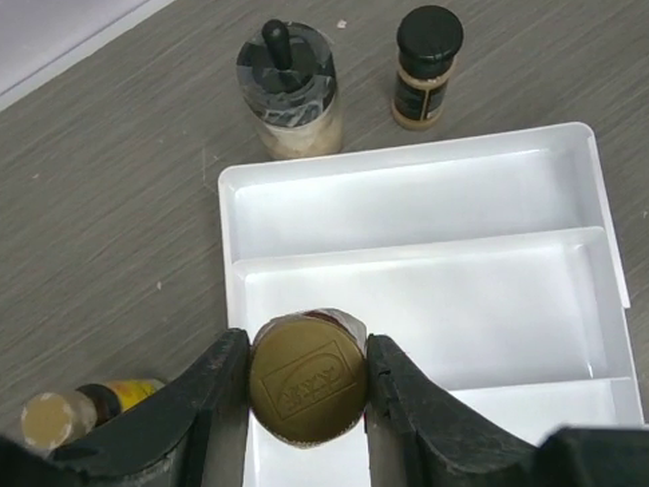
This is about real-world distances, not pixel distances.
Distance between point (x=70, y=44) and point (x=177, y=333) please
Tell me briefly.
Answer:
About 277 mm, straight-line.
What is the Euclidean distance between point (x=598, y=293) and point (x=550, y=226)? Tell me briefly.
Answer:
Straight line: 60 mm.
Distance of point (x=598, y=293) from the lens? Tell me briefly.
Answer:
414 mm or so.
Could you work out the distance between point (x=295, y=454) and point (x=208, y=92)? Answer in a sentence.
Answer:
I'd say 297 mm.
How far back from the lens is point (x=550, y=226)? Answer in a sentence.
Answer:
Point (x=550, y=226) sits about 436 mm away.
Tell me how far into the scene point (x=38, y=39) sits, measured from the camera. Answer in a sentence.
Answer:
I'd estimate 494 mm.
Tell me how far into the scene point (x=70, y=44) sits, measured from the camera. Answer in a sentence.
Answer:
Its depth is about 510 mm.
